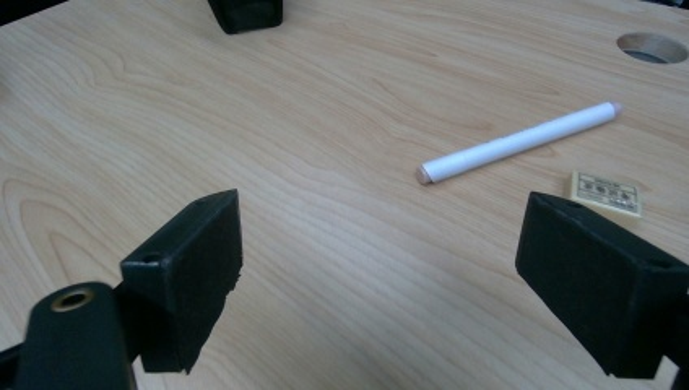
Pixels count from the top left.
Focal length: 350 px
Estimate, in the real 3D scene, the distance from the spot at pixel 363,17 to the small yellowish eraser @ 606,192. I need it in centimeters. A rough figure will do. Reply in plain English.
Around 27 centimeters, point to point.
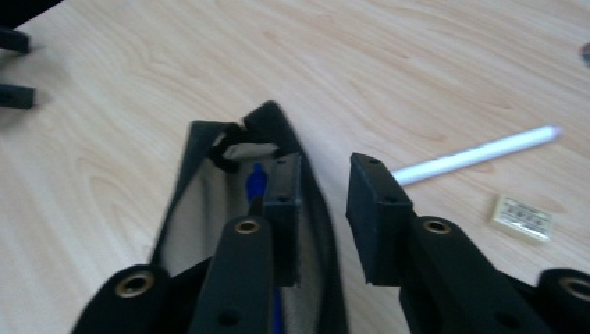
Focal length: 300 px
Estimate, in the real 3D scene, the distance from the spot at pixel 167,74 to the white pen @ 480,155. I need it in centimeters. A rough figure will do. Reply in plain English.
Around 30 centimeters, point to point.
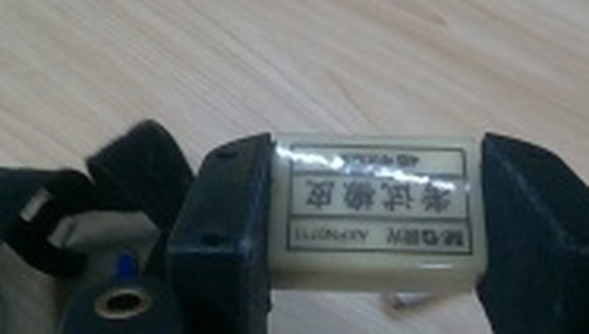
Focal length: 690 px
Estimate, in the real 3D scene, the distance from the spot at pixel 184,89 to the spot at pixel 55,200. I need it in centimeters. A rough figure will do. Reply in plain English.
Around 9 centimeters, point to point.
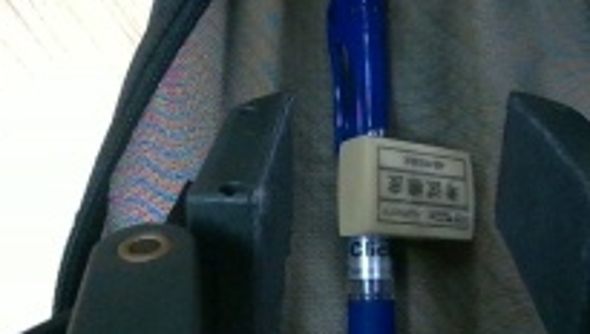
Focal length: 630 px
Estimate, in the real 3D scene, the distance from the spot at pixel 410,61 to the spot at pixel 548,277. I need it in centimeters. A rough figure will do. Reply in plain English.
Around 10 centimeters, point to point.
